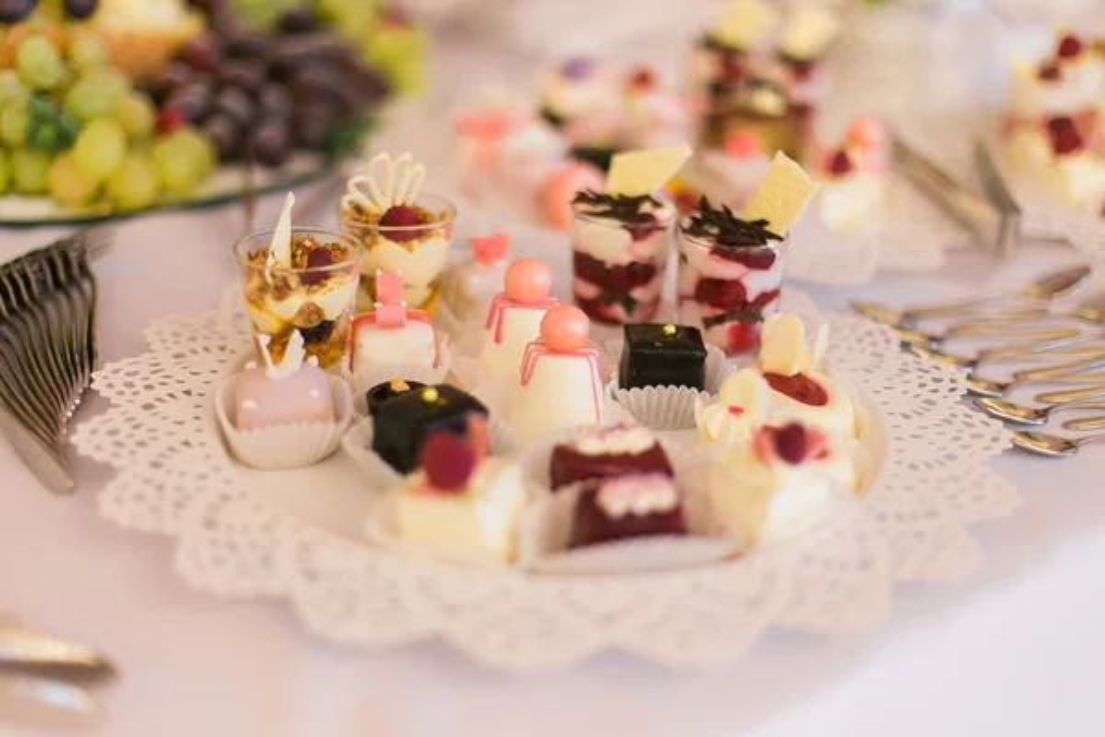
I'm wondering how far the spot at pixel (1041, 461) is from the white lace doily seen at (538, 608). In cm, please.
=> About 21.4 centimeters
Please estimate how far the silver spoon seen at (1030, 290) lies from the paper cupcake liner seen at (617, 551). In cm, please.
=> About 31.8 centimeters
Is it the silver spoon seen at (1030, 290) or the white lace doily seen at (538, 608) that's farther from the camera?
=> The silver spoon
Let me know the depth of the spot at pixel (741, 163). In cm, please.
=> About 85.3 centimeters
Estimate depth: the paper cupcake liner seen at (617, 551). In cm, please.
=> About 52.0 centimeters
Which is the far one, the spot at pixel (1041, 461) or the spot at pixel (575, 614)?
=> The spot at pixel (1041, 461)
For this image, determine the depth of the spot at pixel (358, 588). In cm, please.
=> About 51.2 centimeters
what is distance between the spot at pixel (741, 163) and the spot at pixel (575, 614)
In cm, please.
=> About 40.5 centimeters
